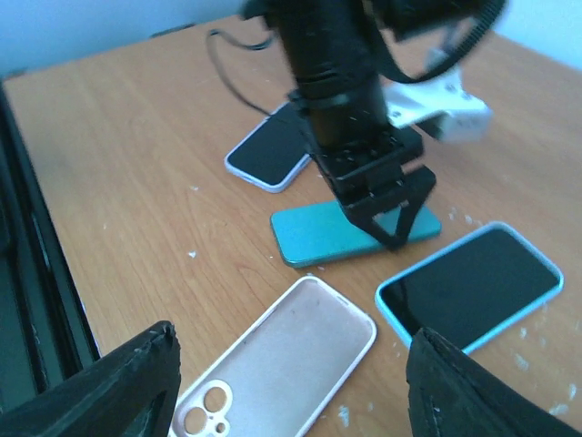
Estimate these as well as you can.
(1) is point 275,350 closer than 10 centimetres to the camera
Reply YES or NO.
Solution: NO
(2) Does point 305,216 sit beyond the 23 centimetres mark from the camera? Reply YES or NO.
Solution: YES
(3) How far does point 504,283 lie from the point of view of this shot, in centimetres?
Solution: Roughly 28.9 centimetres from the viewpoint.
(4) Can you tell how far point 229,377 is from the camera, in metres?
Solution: Roughly 0.254 metres.
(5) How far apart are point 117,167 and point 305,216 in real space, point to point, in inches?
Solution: Approximately 8.7 inches.
